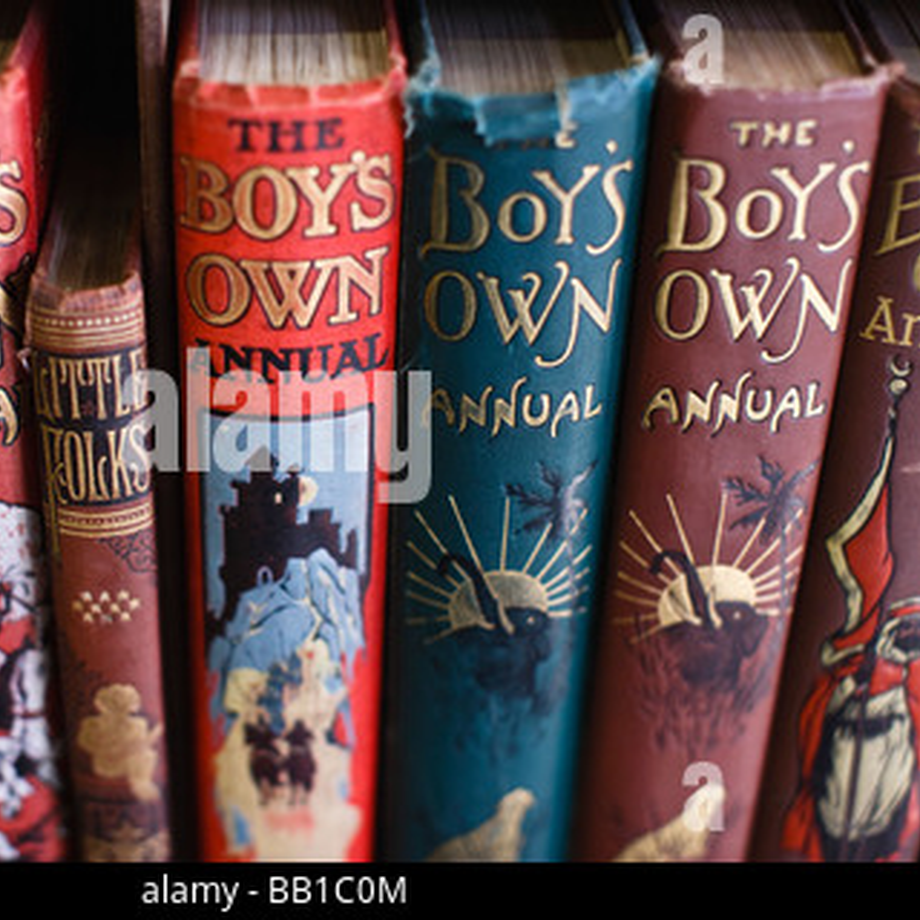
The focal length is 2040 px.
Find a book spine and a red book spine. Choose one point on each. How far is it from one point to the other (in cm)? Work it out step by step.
Book spine: pixel (507, 455), depth ≈ 59.7 cm
Red book spine: pixel (720, 455), depth ≈ 59.9 cm
Gap in the image plane ≈ 6.2 cm
Depth gap = 59.9 − 59.7 = 0.2 cm
Straight-line distance = √(gap in the image plane² + depth gap²) = √(6.2² + 0.2²) = 6.2 cm
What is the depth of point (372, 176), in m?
0.556
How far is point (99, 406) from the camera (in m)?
0.579
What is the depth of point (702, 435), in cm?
59.6
